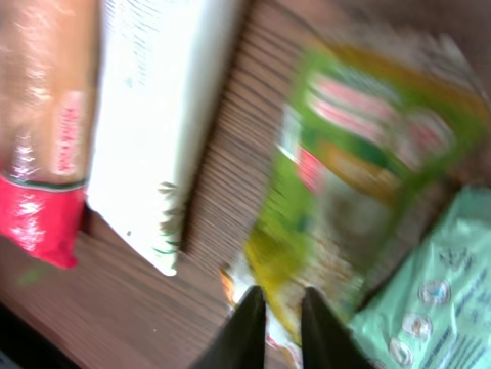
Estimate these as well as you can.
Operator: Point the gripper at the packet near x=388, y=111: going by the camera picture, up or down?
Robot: up
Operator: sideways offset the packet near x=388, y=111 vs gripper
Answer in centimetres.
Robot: 2.8 cm to the right
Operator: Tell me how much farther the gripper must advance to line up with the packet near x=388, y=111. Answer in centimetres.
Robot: 1.6 cm
